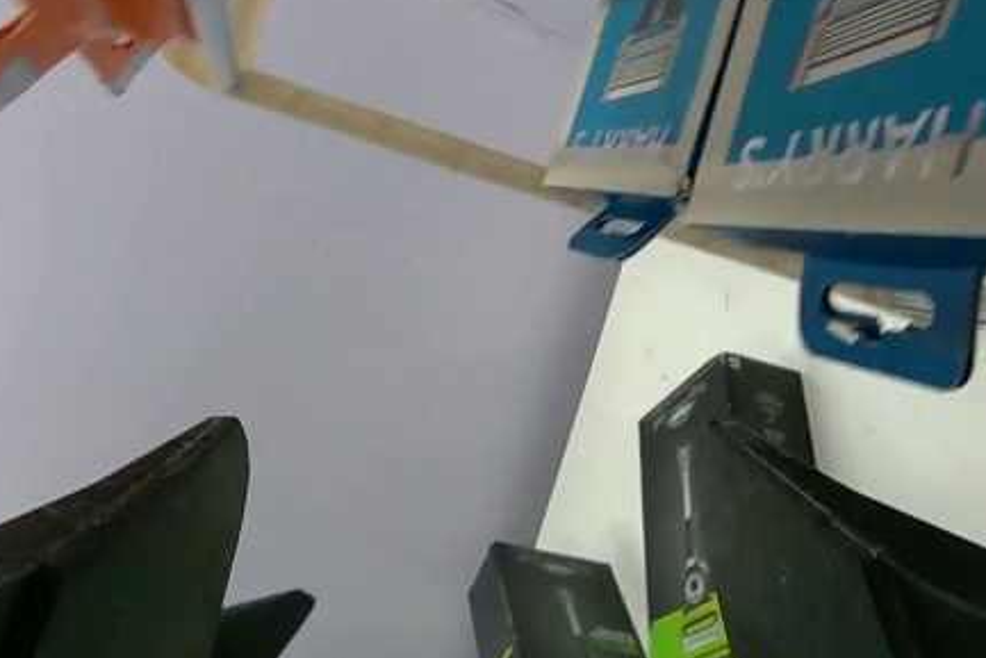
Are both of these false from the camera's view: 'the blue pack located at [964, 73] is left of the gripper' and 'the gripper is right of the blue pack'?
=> yes
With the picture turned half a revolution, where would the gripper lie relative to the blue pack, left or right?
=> right
